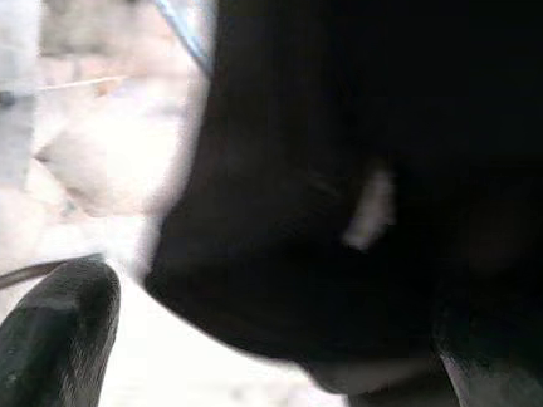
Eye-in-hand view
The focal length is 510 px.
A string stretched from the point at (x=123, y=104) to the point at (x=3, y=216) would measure 302 millimetres.
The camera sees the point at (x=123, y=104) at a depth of 945 millimetres.
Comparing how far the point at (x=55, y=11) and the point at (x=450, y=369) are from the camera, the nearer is the point at (x=450, y=369).
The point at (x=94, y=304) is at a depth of 80 millimetres.
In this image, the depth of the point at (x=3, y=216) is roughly 887 millimetres.
